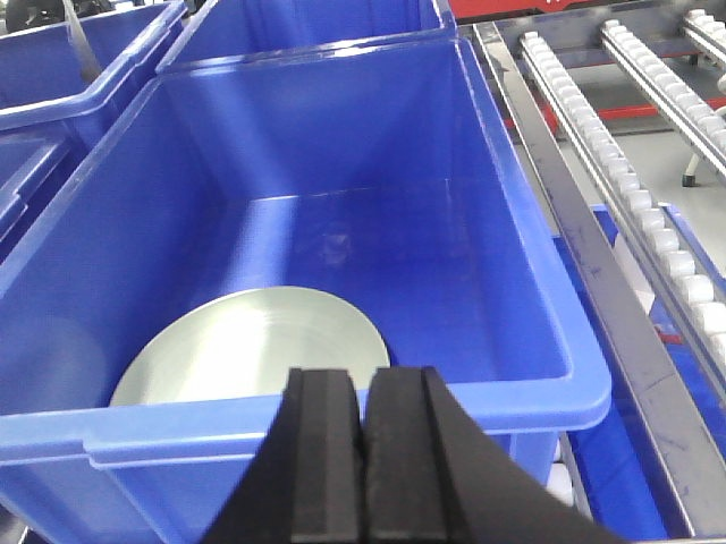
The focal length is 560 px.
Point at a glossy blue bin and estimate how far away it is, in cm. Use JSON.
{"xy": [43, 91], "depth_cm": 85.6}
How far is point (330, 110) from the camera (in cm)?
64.7
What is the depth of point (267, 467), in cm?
8.3
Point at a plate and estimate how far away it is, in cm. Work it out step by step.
Location: (233, 348)
Edge pixels: (141, 350), (378, 333)
Apparent size = √((378 - 141)² + (350 - 333)²) = 238 px
Actual size ≈ 20.4 cm
Distance = focal length · actual size / apparent size = 560 · 20.4 / 238 = 48.0 cm
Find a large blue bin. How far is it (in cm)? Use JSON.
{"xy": [359, 176], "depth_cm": 69.8}
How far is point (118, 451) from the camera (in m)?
0.256
